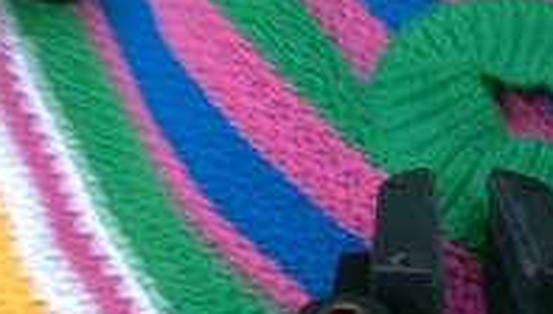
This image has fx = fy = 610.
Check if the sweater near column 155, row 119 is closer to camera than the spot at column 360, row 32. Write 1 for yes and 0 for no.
0
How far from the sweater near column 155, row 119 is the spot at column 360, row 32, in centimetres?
5.0
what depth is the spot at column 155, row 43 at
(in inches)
5.8
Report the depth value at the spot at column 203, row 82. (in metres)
0.123
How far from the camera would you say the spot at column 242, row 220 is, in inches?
4.0
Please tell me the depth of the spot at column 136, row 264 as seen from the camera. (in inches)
5.0
